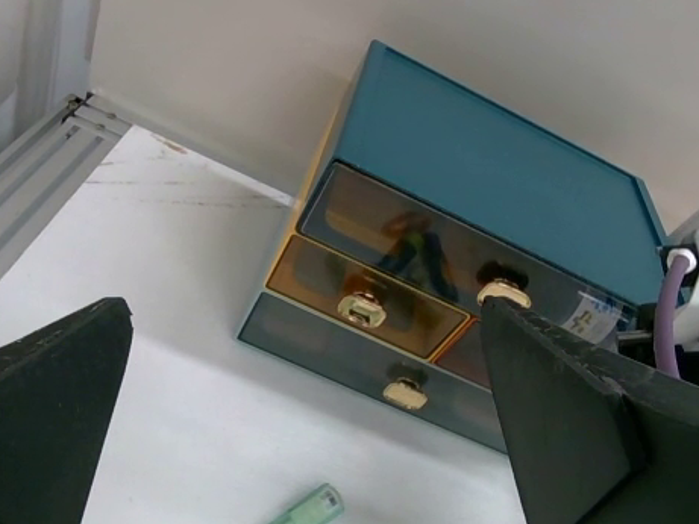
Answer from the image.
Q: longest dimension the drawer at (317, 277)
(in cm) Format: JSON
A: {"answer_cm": 15.8}
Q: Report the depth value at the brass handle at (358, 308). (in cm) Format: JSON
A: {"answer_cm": 48.6}
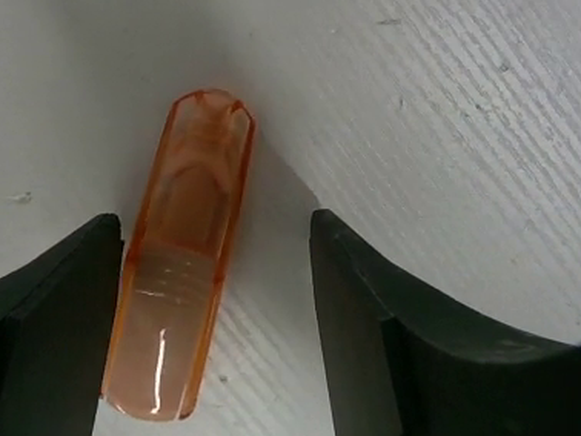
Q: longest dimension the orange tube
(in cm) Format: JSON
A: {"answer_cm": 8.3}
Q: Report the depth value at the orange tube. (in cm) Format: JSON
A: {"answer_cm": 14.2}
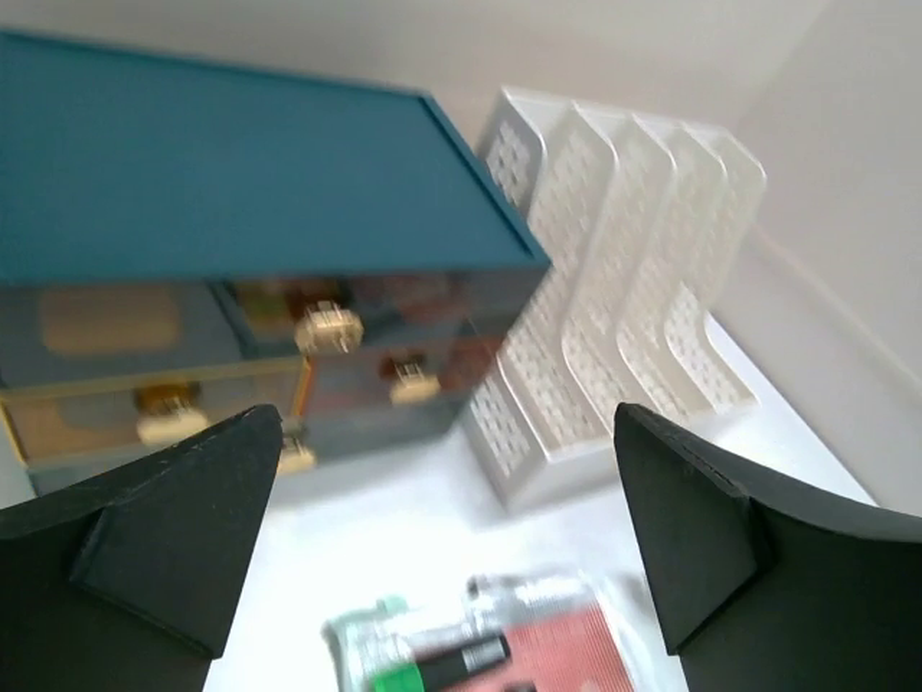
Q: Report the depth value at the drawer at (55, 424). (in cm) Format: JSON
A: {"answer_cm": 31.5}
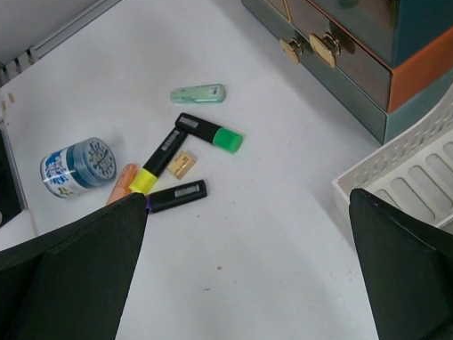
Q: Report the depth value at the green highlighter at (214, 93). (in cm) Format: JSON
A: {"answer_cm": 49.3}
